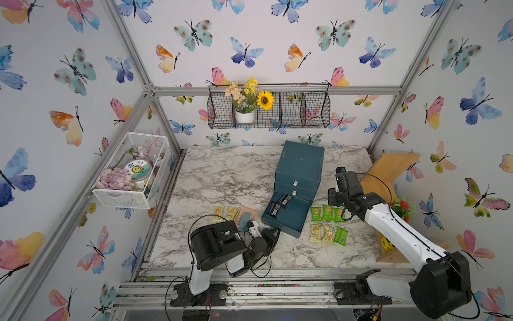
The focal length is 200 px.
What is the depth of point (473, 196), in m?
0.64
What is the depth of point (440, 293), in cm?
40.0
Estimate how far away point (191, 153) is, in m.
1.21
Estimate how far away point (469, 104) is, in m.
0.65
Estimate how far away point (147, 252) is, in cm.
87.7
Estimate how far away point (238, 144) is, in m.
1.26
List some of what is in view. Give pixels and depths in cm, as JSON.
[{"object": "pink wooden brush tray", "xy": [243, 215], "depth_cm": 95.1}, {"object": "teal handled brush", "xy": [245, 219], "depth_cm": 93.4}, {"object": "white pot yellow flowers", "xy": [247, 97], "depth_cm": 86.9}]
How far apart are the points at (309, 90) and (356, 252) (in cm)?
75.0
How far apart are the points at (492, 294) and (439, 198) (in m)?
0.33
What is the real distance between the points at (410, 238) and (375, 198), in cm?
14.1
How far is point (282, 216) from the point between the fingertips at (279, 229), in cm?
7.8
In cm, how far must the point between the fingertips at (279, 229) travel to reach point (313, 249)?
16.4
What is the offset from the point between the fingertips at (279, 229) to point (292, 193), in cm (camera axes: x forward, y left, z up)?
1.7, -6.1, 15.7
